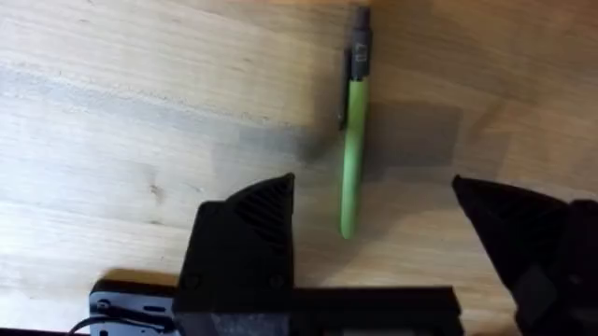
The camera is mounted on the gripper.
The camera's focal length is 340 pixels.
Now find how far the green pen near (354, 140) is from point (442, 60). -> Somewhere around 6.5 cm.
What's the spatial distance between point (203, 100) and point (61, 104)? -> I get 7.7 cm.
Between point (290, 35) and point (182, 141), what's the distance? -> Approximately 8.7 cm.
